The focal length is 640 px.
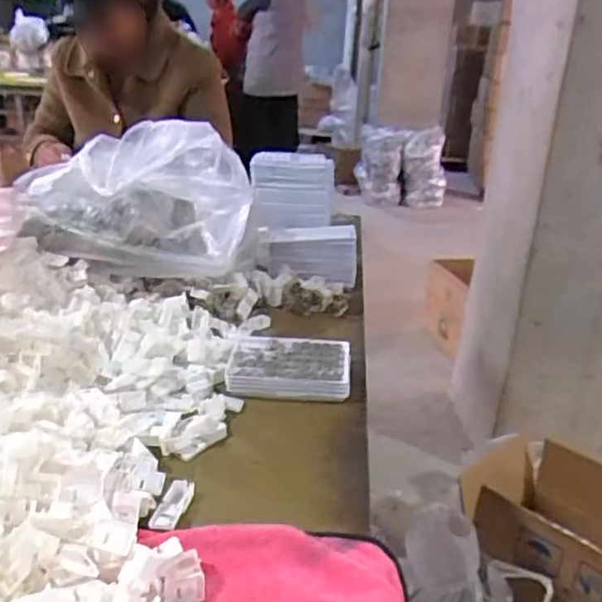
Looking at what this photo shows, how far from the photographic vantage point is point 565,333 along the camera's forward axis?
152.4 cm

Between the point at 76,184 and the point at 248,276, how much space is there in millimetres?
252

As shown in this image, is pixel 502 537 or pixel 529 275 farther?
pixel 529 275

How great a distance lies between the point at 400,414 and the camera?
2074mm

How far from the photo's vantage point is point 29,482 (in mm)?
418

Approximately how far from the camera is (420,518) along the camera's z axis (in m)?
1.16

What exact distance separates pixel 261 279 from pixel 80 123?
2.581 feet

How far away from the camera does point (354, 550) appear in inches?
18.31

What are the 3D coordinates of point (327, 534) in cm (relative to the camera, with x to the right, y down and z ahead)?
(2.0, 17.9, 48.3)

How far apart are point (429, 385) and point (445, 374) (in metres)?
0.08

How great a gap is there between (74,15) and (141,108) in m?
0.23

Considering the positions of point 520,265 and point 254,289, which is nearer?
point 254,289

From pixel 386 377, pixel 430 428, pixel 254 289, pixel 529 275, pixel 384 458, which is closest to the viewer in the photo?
pixel 254 289

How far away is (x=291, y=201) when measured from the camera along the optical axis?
1072mm

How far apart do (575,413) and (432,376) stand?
627 mm

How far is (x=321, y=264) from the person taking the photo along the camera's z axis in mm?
955

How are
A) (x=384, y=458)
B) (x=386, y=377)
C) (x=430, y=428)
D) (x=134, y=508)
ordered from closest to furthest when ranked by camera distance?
(x=134, y=508) → (x=384, y=458) → (x=430, y=428) → (x=386, y=377)

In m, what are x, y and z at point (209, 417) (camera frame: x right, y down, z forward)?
(-0.089, 0.113, 0.621)

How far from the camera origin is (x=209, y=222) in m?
0.76

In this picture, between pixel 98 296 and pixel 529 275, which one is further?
pixel 529 275

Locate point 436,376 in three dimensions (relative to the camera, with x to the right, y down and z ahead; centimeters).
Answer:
(47.2, 26.3, 222.6)

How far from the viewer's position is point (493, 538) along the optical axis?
113.2cm

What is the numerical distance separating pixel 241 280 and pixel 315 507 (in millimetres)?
432
